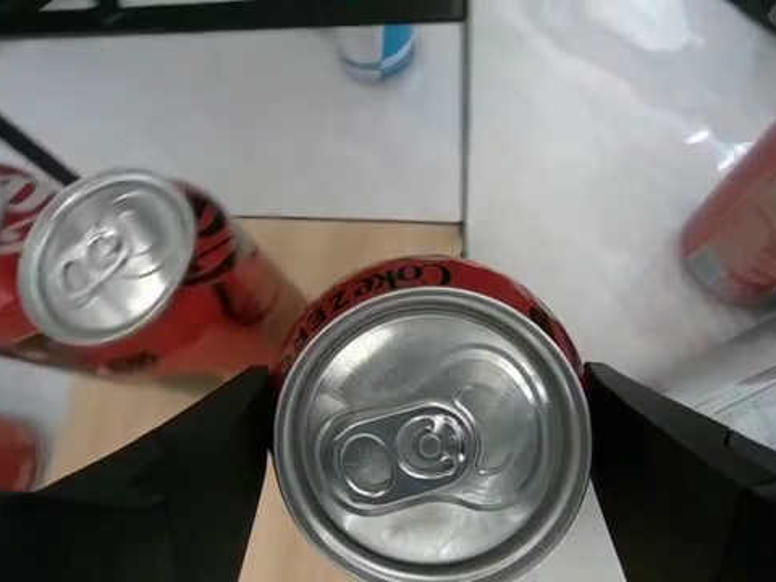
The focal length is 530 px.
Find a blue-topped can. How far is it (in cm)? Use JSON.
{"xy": [375, 47], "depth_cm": 32.7}
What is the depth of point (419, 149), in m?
0.335
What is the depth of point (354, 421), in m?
0.091
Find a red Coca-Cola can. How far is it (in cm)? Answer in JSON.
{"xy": [152, 288], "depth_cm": 14.6}
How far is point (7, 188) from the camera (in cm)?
17.0
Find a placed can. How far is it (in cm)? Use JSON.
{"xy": [432, 443], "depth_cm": 9.0}
